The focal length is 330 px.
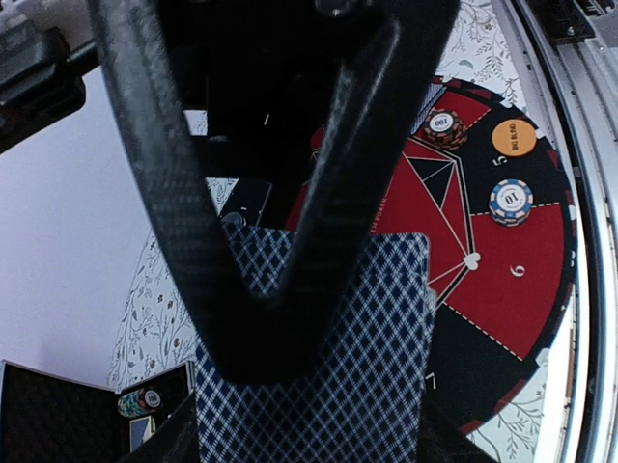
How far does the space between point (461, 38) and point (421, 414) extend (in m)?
0.496

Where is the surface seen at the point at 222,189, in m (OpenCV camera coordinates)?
(-0.145, -0.066, 0.554)

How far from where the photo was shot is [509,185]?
260mm

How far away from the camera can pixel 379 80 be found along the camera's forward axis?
0.046 metres

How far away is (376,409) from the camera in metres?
0.065

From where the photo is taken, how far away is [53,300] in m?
0.484

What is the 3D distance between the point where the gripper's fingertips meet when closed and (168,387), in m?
0.400

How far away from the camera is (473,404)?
8.43 inches

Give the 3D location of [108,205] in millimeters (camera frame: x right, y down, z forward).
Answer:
(-408, -45, 595)

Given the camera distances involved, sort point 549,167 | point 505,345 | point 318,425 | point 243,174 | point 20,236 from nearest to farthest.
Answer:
point 318,425 < point 243,174 < point 505,345 < point 549,167 < point 20,236

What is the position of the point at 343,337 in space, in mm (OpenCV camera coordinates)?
(8, 24, 69)

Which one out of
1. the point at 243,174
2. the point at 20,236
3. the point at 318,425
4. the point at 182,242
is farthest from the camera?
the point at 20,236

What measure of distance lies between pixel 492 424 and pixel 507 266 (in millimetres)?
133

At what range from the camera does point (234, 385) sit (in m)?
0.068

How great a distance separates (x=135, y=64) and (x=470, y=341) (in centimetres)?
28.3

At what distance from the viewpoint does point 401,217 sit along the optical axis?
33.0 centimetres

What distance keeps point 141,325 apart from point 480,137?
609mm

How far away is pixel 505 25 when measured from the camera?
0.359m

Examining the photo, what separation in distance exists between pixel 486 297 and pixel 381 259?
227mm

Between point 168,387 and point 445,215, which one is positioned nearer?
point 445,215

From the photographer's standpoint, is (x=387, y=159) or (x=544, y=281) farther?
(x=544, y=281)

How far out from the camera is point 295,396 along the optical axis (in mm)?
67

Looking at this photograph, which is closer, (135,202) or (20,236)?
(20,236)

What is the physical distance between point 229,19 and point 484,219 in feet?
0.958

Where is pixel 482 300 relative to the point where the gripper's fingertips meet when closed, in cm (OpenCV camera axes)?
(14.9, 1.0, 15.4)

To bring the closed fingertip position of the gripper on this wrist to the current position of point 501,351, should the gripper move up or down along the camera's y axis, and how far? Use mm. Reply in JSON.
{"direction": "down", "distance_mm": 48}

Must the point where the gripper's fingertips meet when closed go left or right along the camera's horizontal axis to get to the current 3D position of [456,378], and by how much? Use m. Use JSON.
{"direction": "right", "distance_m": 0.123}
